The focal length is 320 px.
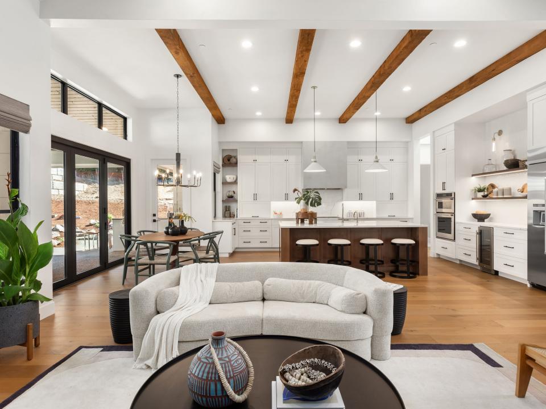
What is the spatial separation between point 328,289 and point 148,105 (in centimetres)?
584

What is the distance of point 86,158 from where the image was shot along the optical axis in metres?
5.18

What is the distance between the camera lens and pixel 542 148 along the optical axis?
13.6ft

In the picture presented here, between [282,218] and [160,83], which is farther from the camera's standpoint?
[282,218]

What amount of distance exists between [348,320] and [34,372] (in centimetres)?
234

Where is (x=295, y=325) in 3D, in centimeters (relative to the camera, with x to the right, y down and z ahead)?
(17, 92, 238)

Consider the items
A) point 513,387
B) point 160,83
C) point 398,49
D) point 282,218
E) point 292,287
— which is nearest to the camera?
point 513,387

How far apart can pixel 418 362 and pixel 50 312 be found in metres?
3.69

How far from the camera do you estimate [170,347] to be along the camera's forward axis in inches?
90.4

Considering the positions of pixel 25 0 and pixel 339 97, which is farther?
pixel 339 97

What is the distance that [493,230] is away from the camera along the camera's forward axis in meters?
5.25

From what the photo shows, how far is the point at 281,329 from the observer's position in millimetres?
2391

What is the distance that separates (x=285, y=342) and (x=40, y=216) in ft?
9.56

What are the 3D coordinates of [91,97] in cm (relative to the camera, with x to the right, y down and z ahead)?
(-306, -180, 533)

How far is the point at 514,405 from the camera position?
1.92m

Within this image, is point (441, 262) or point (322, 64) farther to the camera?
point (441, 262)

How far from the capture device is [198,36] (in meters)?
3.92

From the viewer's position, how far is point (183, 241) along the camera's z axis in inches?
185

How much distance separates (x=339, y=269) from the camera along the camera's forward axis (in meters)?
3.02

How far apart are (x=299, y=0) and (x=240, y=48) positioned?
1279 millimetres

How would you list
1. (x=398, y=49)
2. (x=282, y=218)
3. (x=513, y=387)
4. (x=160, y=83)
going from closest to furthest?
(x=513, y=387) < (x=398, y=49) < (x=160, y=83) < (x=282, y=218)

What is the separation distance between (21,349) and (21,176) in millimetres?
1593

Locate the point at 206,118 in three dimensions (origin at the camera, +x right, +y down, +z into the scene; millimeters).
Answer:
(-1488, -1918, 7039)
